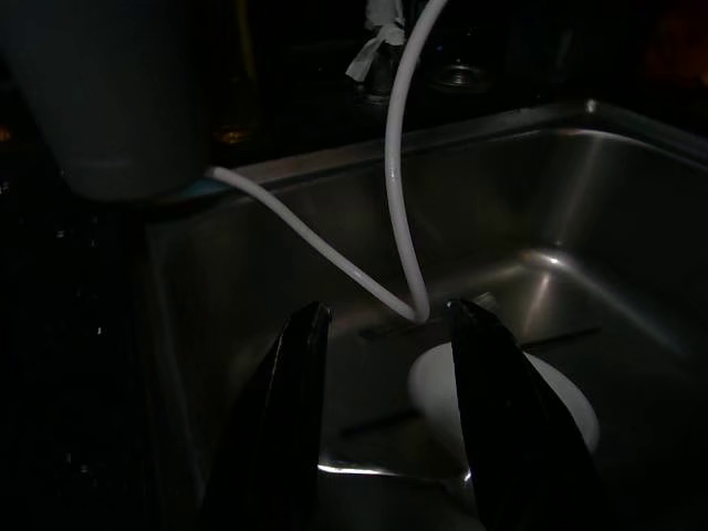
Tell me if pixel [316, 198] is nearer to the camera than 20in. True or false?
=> True.
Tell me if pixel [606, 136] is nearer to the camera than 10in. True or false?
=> False.
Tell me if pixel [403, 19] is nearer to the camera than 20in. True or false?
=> True.
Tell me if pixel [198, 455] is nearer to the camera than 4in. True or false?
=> False.
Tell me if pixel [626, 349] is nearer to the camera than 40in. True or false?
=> True.
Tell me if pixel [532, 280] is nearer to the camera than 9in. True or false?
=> False.
